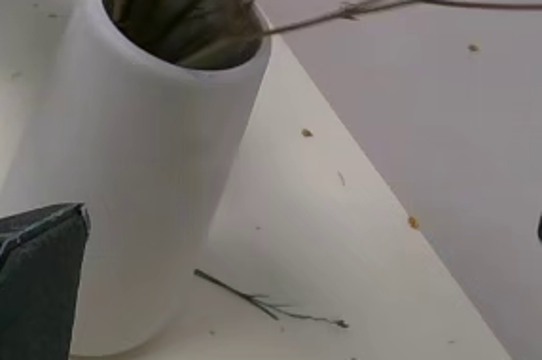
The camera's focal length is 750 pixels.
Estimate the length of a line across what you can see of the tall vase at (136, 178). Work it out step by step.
Physical span ≈ 6.8 cm
Opposite edges: (25, 133), (213, 209)
Span in pixels = √((213 - 25)² + (209 - 133)²) = 203 px
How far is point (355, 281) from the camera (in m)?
0.38
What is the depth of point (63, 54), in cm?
22.9
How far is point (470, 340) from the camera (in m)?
0.39
